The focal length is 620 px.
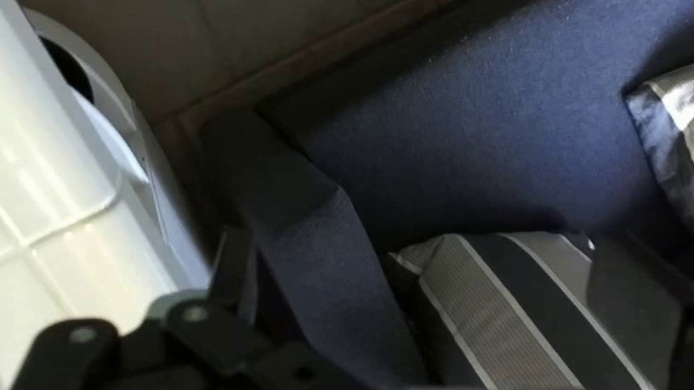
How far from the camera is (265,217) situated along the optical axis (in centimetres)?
71.5

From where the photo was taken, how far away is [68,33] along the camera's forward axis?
3.197 feet

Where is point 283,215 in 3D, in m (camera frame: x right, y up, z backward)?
(-0.073, -0.023, -0.710)

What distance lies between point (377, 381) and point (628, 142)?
0.59 m

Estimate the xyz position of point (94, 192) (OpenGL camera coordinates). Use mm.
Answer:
(-128, 1, -309)

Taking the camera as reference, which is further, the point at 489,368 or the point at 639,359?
the point at 489,368

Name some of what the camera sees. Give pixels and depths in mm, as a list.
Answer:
- dark sofa (520, 107): 960 mm

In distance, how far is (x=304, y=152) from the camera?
2.836 feet

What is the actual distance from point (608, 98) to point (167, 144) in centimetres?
77.5

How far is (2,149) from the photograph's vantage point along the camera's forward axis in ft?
0.93

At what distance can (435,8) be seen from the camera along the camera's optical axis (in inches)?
50.62

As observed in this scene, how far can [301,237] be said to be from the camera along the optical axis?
0.70 m

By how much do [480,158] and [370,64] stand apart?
22.1cm

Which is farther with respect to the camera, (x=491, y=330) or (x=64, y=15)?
(x=64, y=15)

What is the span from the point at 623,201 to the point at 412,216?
40.0 centimetres

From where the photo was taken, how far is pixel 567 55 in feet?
3.15

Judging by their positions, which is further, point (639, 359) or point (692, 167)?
point (692, 167)

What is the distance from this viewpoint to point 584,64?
977mm
